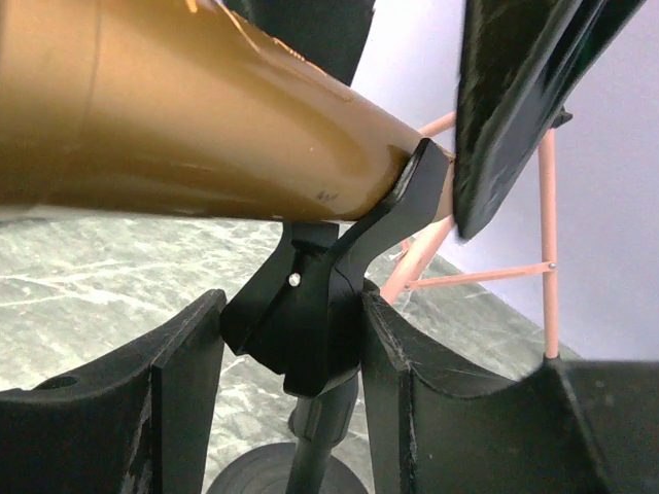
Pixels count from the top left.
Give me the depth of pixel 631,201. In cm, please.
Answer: approximately 53.8 cm
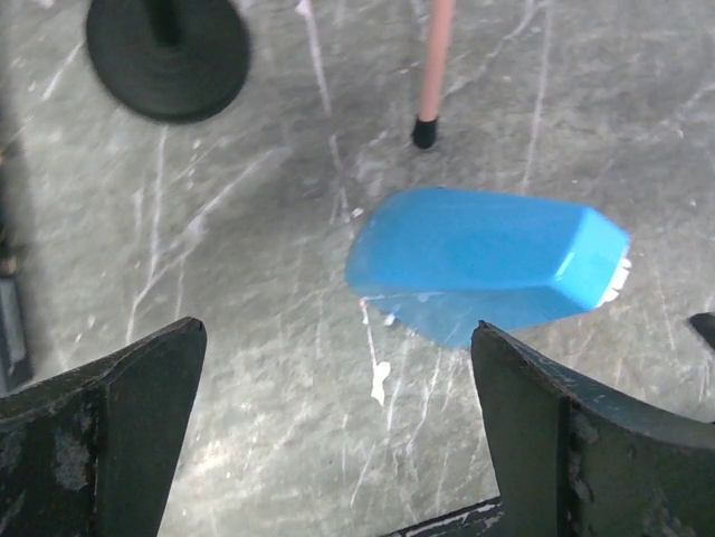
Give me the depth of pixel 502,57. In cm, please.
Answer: approximately 41.2 cm
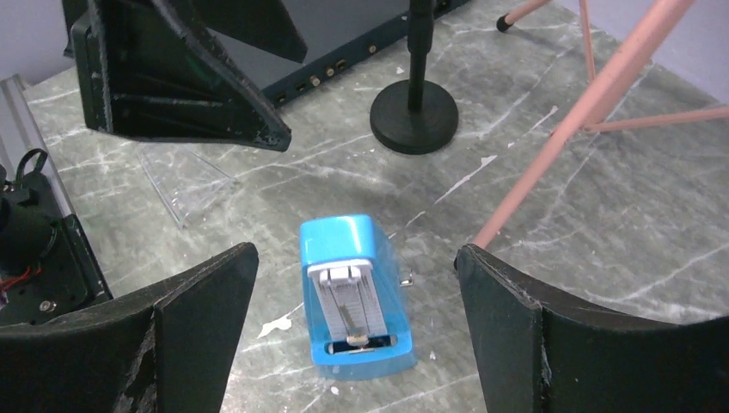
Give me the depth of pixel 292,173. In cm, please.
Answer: approximately 44.5 cm
